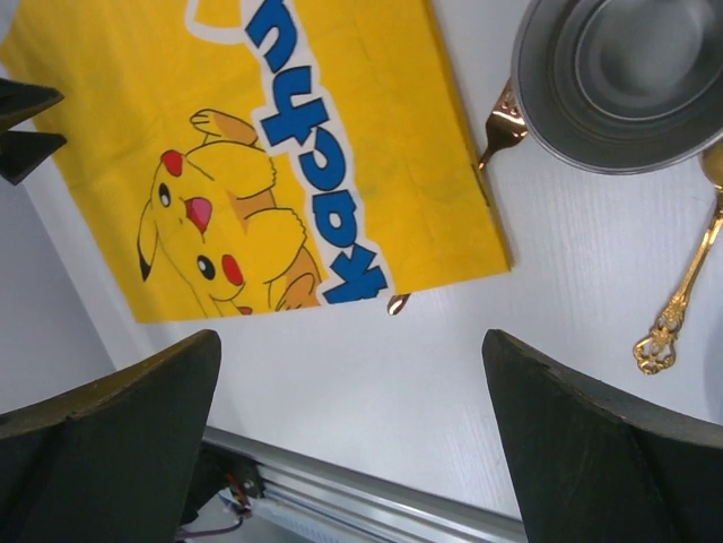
Estimate depth: the spot at pixel (435, 119). Use inches. A rough figure will do. -> Around 11 inches.
Say how far the spot at pixel (401, 197) is from the spot at pixel (525, 293). Use inches. A rough figure will do. -> Roughly 4 inches in a straight line.
Range to the spot at pixel (525, 293) in inches? A rough figure will do. -> Roughly 11 inches.
